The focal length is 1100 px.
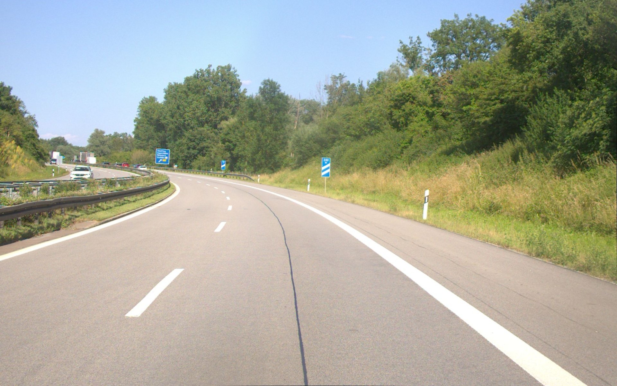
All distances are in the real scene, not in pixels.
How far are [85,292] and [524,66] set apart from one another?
1656 inches

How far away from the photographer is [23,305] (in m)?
13.1

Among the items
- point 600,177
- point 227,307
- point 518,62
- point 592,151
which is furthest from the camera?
point 518,62

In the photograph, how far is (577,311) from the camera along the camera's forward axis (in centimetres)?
1236

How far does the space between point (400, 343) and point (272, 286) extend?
5.11 meters

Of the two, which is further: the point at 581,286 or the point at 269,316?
the point at 581,286

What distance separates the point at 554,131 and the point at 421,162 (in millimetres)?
24661

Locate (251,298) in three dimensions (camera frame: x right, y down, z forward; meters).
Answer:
(-0.68, 1.34, 13.68)

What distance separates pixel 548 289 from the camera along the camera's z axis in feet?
48.1

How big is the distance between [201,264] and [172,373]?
10.0 m

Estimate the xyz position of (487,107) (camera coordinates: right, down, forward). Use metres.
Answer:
(9.84, -4.42, 59.87)

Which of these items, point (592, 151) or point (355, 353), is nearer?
point (355, 353)

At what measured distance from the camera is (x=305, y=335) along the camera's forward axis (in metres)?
10.5

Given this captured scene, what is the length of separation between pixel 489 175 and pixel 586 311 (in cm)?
3759

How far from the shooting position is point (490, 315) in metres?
12.0

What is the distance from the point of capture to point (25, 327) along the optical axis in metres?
11.2

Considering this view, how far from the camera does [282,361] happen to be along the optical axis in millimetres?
8978

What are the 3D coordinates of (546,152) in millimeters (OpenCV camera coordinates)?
(10356, -1553, 47471)

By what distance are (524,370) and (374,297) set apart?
5113 mm

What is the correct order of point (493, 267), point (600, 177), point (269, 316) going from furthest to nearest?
point (600, 177), point (493, 267), point (269, 316)

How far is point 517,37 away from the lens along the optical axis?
52144 millimetres

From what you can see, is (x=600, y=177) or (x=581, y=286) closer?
(x=581, y=286)

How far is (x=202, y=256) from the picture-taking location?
20.4 metres
